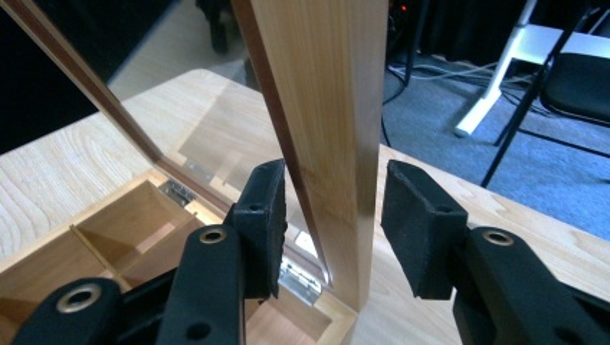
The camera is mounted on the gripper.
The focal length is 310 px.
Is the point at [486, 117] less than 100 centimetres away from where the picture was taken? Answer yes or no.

No.

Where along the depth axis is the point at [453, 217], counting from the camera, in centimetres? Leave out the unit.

7.1

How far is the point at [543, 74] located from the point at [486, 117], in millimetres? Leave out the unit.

669

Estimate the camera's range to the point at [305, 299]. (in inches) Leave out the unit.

8.2

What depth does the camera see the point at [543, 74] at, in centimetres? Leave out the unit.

89.9

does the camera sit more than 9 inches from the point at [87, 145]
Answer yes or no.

Yes.

